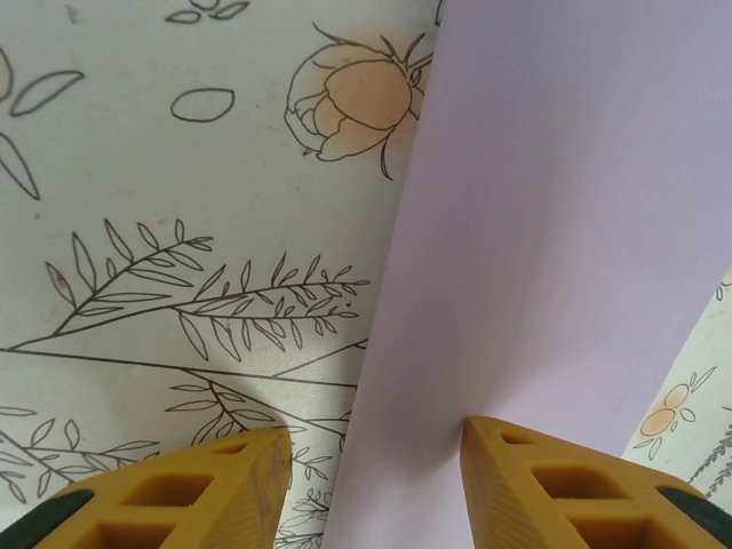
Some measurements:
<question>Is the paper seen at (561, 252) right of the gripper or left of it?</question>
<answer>right</answer>
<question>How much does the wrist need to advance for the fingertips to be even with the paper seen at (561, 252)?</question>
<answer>roughly 0.011 meters</answer>
